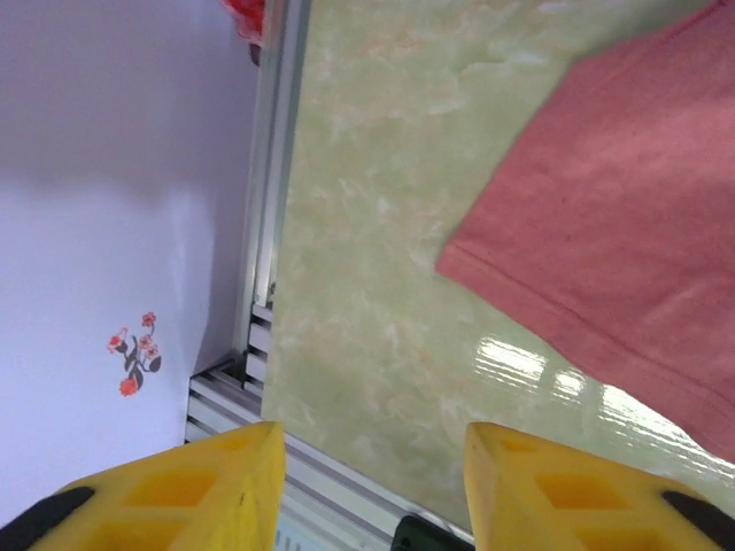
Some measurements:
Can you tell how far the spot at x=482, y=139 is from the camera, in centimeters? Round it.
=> I'd estimate 25 cm.
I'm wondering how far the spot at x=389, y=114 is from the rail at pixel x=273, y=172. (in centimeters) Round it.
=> About 11 cm apart.
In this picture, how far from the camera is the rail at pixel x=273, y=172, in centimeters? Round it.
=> 34 cm.
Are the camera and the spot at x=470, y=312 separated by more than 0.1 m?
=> Yes
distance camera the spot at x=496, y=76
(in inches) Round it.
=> It's 9 in away.
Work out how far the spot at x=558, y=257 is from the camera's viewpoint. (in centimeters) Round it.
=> Depth: 24 cm.
